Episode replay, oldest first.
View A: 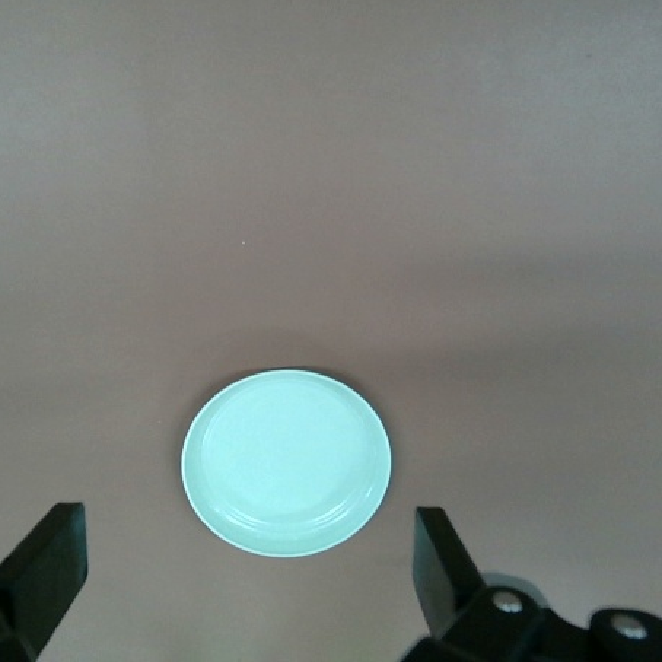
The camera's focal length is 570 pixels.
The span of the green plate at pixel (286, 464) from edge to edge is twenty centimetres.
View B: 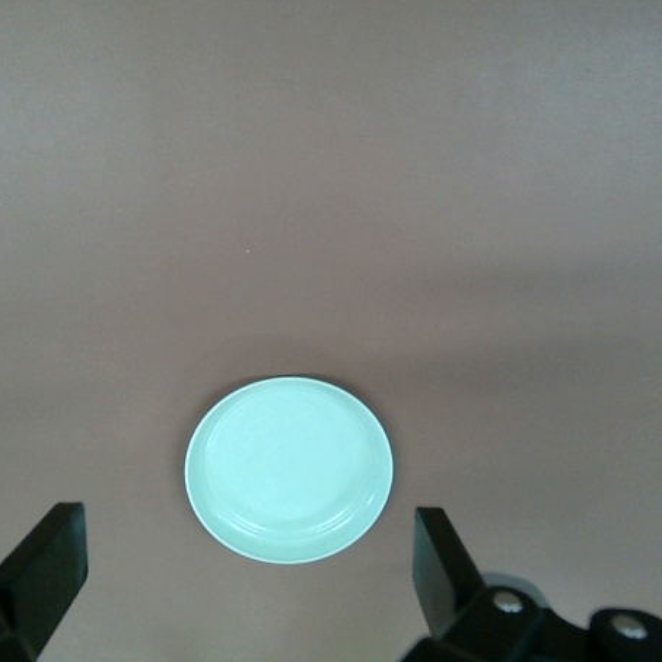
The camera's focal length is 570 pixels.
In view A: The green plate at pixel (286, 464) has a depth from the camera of fifty-five centimetres.
